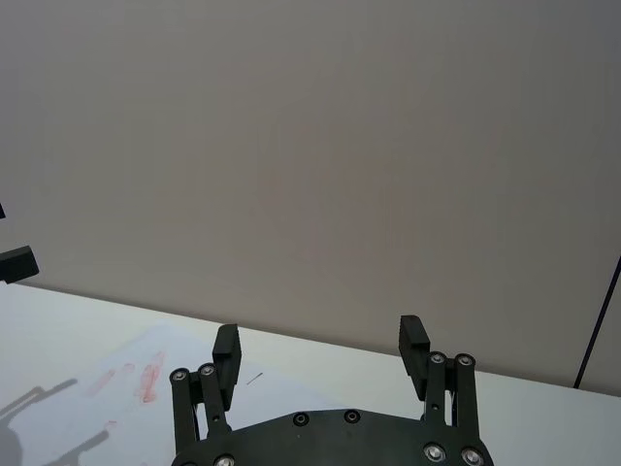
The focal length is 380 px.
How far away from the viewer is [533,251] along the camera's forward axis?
1.183 feet

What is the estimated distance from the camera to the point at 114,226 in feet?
1.596

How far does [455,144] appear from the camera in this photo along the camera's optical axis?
0.338 meters

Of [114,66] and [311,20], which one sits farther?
[114,66]

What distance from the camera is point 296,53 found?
33.9 centimetres

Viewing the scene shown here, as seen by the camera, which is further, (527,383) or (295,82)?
(527,383)

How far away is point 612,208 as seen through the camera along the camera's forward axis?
32.6cm

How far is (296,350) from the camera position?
44.7 cm

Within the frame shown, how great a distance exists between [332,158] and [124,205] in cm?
26.8

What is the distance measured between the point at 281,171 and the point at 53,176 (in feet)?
0.999

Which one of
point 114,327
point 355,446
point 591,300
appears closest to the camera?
point 355,446

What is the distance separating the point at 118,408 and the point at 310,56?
1.247 ft

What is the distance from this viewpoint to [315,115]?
0.359 m

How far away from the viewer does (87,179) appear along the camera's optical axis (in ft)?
1.522

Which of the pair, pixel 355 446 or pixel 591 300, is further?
pixel 591 300

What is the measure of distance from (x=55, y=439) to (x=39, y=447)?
0.040 feet

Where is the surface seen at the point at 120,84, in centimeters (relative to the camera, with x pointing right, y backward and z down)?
(-19.6, -39.7, -15.5)

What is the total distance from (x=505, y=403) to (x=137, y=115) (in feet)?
1.596

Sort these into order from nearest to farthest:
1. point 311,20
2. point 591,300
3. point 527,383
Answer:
1. point 311,20
2. point 591,300
3. point 527,383

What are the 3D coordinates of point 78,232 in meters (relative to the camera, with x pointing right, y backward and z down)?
(-0.308, -0.508, -0.001)

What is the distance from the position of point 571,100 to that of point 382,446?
0.323m

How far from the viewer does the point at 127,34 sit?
0.371 meters

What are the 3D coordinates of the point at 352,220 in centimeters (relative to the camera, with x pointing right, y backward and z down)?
(4.6, -39.6, -1.3)
